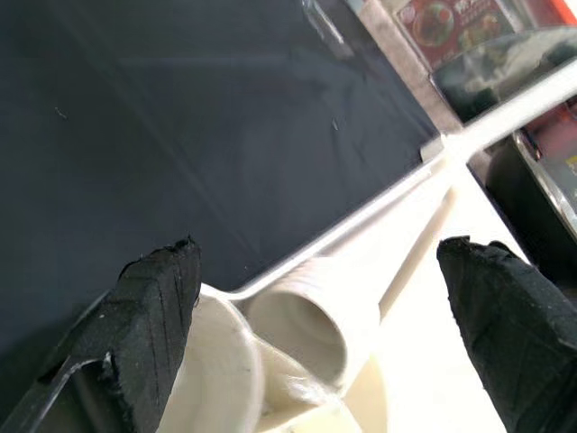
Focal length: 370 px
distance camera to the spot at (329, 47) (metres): 0.429
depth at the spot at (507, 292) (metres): 0.074
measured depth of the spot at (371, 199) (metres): 0.302
